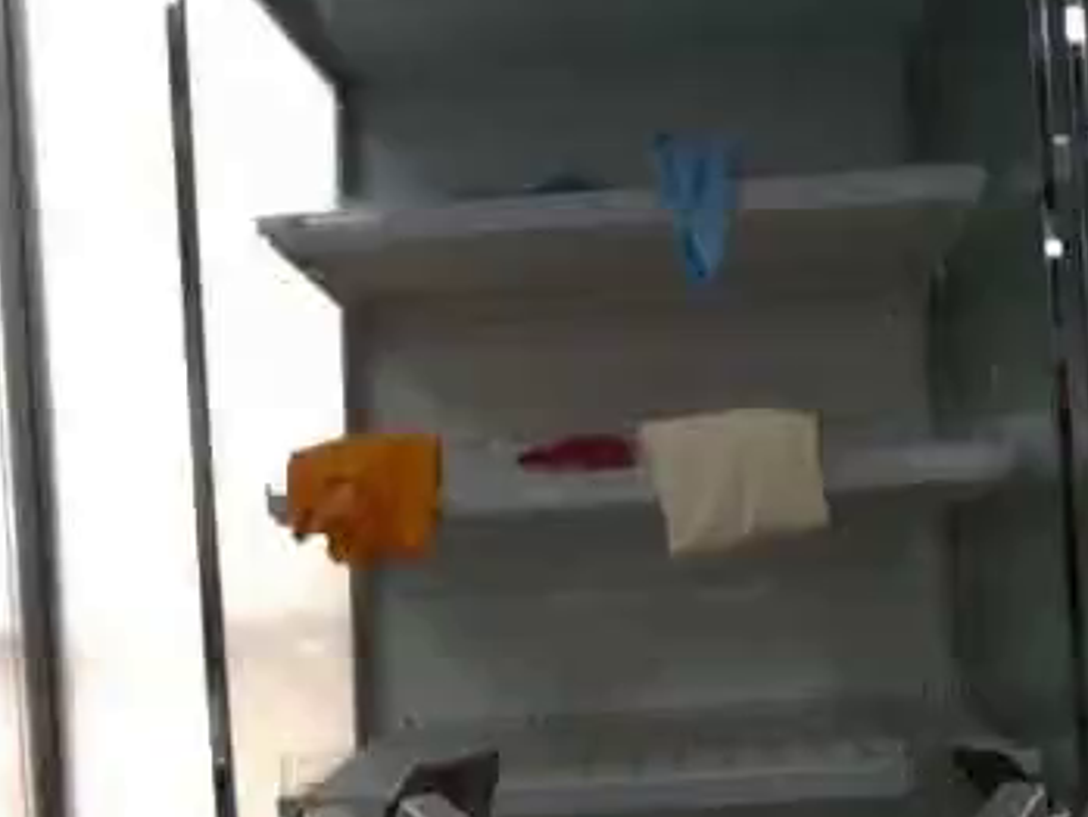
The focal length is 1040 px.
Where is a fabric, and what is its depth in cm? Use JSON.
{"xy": [731, 463], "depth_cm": 120.7}
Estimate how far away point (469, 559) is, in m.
1.587
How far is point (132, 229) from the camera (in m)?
1.853
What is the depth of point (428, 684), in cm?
159.1
